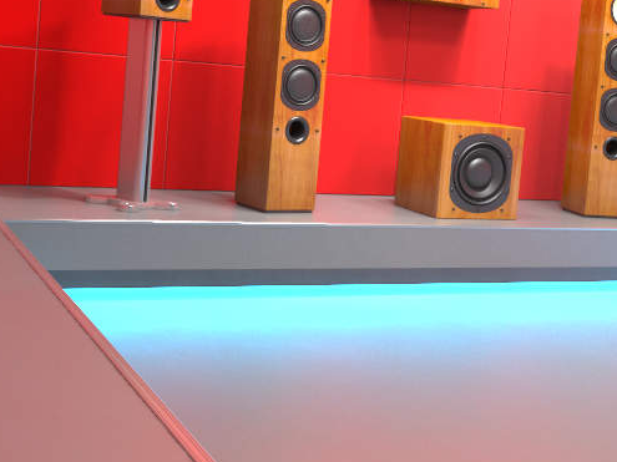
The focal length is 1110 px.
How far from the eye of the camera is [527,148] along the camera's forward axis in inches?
195

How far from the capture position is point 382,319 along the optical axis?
3530mm

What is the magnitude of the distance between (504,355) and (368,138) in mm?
1658

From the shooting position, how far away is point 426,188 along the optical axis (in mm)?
4184

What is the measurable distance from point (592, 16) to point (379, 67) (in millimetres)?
919

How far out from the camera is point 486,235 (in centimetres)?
401

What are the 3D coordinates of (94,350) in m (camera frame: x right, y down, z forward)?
(-0.38, 0.21, 2.02)

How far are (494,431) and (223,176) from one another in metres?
2.16

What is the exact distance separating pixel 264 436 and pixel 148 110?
1.64 metres

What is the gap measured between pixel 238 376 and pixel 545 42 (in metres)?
2.71

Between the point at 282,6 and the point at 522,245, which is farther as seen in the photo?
the point at 522,245

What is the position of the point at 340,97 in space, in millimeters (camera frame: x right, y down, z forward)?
(133, -551, 4551)

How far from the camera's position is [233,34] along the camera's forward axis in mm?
4328

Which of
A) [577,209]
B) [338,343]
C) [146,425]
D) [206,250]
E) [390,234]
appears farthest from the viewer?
[577,209]

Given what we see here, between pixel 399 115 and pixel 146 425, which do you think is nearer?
pixel 146 425

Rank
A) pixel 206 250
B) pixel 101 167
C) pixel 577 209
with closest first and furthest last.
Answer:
pixel 206 250, pixel 101 167, pixel 577 209

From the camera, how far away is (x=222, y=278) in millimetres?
3855

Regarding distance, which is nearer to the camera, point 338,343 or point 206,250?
point 338,343

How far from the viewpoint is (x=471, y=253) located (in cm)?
399

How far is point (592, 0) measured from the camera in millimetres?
4493

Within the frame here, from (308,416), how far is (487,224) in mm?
1724

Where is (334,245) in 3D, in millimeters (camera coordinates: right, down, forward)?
(90, 50, 3776)

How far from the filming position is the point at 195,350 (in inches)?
119
